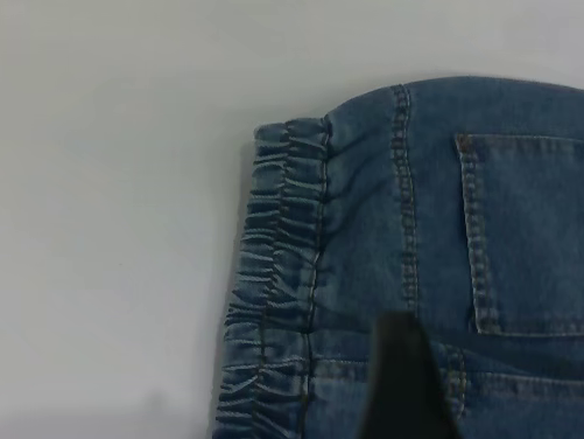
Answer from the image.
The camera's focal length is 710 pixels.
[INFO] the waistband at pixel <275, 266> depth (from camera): 0.362 metres.
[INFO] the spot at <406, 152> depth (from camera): 0.406 metres.
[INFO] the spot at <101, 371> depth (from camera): 0.343 metres.
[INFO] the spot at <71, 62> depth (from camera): 0.396 metres.
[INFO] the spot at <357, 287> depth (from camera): 0.369 metres.
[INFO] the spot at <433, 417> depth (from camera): 0.093 metres.
